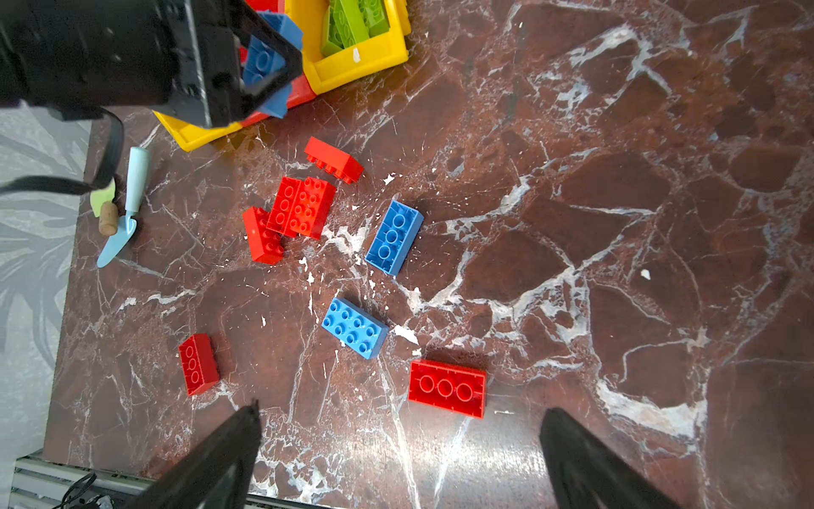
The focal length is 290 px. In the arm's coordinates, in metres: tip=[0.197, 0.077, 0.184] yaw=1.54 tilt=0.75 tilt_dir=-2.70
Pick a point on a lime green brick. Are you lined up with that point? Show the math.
Lime green brick: at (380, 23)
Where the gripper would land if lowered straight down: (476, 354)
Offset right in the picture ~ -0.093 m
Offset up in the picture ~ 0.344 m
Picture right, in the arm's axes = (cos(yaw), sin(yaw)) = (cos(1.54), sin(1.54)) = (0.031, 1.000)
Picture up, in the arm's axes = (-sin(yaw), cos(yaw)) = (-1.000, 0.031)
Move = offset right * picture right + offset up * picture up = -0.093 * (0.031, 1.000) + 0.344 * (-1.000, 0.031) = (-0.347, -0.082) m
Target = tip + move = (0.197, 0.077) + (-0.347, -0.082) = (-0.150, -0.005) m
Length of the move = sqrt((-0.347)**2 + (-0.082)**2) = 0.357 m
Lined up (within 0.02 m)? 0.357 >= 0.02, so no
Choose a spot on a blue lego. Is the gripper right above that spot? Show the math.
Blue lego: at (402, 221)
Where the gripper would land if lowered straight down: (476, 354)
Offset right in the picture ~ -0.066 m
Offset up in the picture ~ 0.119 m
Picture right, in the arm's axes = (cos(yaw), sin(yaw)) = (cos(1.54), sin(1.54)) = (0.031, 1.000)
Picture up, in the arm's axes = (-sin(yaw), cos(yaw)) = (-1.000, 0.031)
Move = offset right * picture right + offset up * picture up = -0.066 * (0.031, 1.000) + 0.119 * (-1.000, 0.031) = (-0.121, -0.062) m
Target = tip + move = (0.197, 0.077) + (-0.121, -0.062) = (0.076, 0.015) m
Length of the move = sqrt((-0.121)**2 + (-0.062)**2) = 0.136 m
Lined up (within 0.02 m)? 0.136 >= 0.02, so no
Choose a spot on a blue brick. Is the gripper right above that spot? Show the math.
Blue brick: at (264, 60)
Where the gripper would land if lowered straight down: (476, 354)
Offset right in the picture ~ -0.134 m
Offset up in the picture ~ 0.213 m
Picture right, in the arm's axes = (cos(yaw), sin(yaw)) = (cos(1.54), sin(1.54)) = (0.031, 1.000)
Picture up, in the arm's axes = (-sin(yaw), cos(yaw)) = (-1.000, 0.031)
Move = offset right * picture right + offset up * picture up = -0.134 * (0.031, 1.000) + 0.213 * (-1.000, 0.031) = (-0.217, -0.127) m
Target = tip + move = (0.197, 0.077) + (-0.217, -0.127) = (-0.020, -0.050) m
Length of the move = sqrt((-0.217)**2 + (-0.127)**2) = 0.251 m
Lined up (within 0.02 m)? 0.251 >= 0.02, so no
